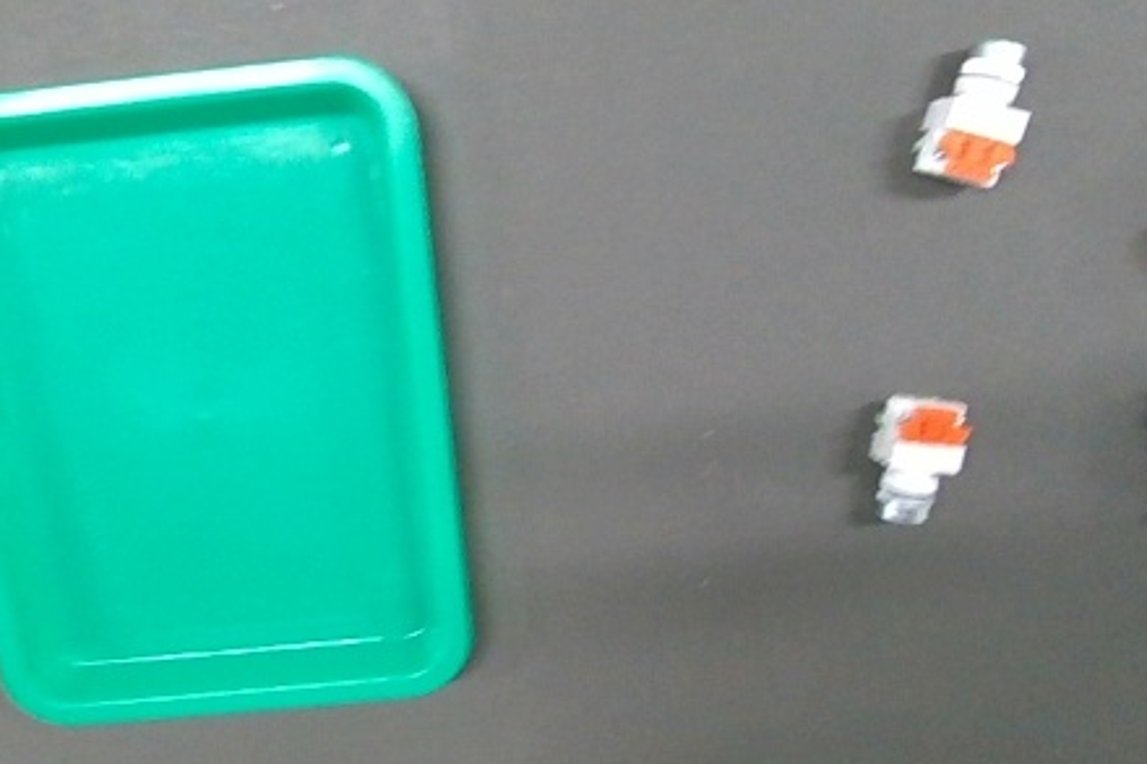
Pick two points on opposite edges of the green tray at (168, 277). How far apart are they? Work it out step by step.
True size ≈ 33.4 cm
Edge pixels: (137, 78), (207, 713)
Apparent size = √((207 - 137)² + (713 - 78)²) = 639 px
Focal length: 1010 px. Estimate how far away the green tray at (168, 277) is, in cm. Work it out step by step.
Depth = focal length × true size / apparent size = 1010 × 33.4 / 639 = 52.8 cm
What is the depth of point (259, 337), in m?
0.533
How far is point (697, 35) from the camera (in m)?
0.488
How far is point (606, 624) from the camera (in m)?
0.580
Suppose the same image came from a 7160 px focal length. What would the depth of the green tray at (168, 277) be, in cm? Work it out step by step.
Depth = focal length × true size / apparent size = 7160 × 33.4 / 639 = 374.2 cm
